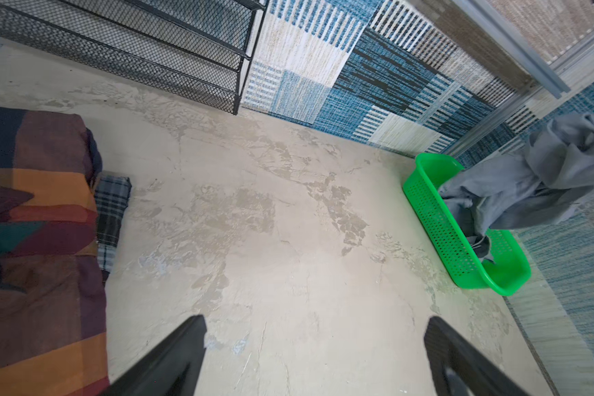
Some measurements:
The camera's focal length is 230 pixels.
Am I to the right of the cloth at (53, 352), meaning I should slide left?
Yes.
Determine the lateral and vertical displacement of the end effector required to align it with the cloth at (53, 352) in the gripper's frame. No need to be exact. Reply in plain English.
The alignment correction needed for the cloth at (53, 352) in the gripper's own frame is 21 cm left and 10 cm down.
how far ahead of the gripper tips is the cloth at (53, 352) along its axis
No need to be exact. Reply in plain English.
The along-axis distance from the fingertips to the cloth at (53, 352) works out to 6 cm.
